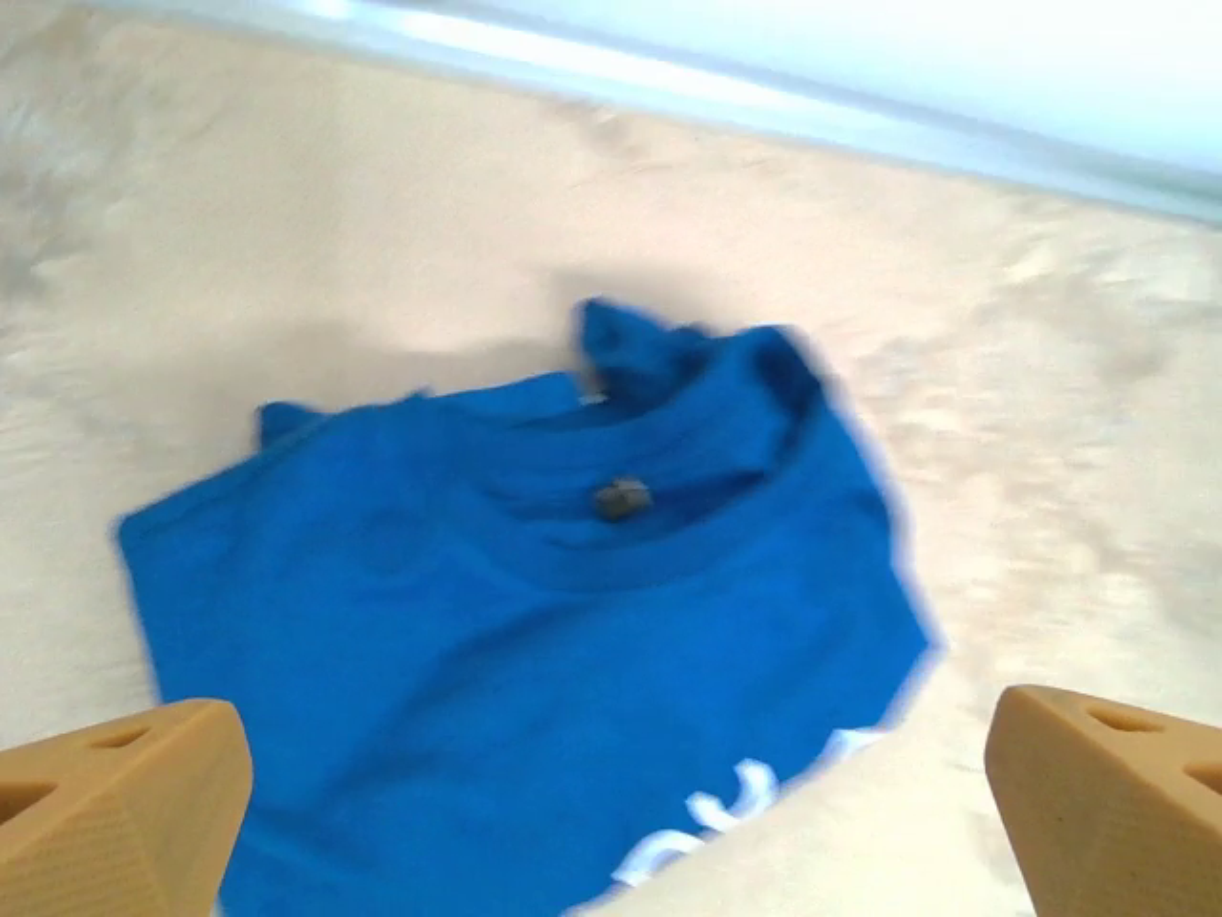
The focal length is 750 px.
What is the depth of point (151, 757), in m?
0.08
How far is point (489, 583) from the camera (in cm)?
24.1
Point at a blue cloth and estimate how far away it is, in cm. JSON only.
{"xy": [489, 682], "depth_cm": 23.0}
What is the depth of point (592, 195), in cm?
36.1
